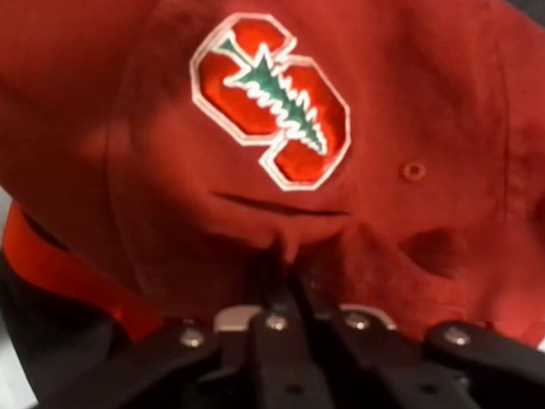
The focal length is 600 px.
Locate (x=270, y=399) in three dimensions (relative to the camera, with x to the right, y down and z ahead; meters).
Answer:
(0.000, 0.031, 0.095)

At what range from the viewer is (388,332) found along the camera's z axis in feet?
0.42

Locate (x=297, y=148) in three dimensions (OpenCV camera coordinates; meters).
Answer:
(0.006, -0.014, 0.162)

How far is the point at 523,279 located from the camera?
183 mm

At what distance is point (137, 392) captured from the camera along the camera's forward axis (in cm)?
10.0

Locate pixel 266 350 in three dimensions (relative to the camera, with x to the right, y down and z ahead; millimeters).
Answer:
(-1, 28, 117)

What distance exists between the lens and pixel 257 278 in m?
0.15

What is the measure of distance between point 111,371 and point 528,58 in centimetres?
13.9

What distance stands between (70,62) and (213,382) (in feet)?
0.30

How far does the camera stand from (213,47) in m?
0.15

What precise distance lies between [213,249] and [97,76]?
0.180 ft

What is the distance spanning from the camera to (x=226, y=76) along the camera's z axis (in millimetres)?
156

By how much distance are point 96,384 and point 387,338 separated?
59 mm

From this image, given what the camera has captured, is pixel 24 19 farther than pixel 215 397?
Yes

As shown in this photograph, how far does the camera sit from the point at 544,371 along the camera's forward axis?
117 millimetres

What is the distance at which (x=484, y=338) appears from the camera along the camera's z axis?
12.6 centimetres

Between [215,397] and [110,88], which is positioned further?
[110,88]

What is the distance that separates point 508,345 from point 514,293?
6.1 centimetres

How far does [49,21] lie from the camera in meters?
0.15

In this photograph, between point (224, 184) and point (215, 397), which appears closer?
point (215, 397)
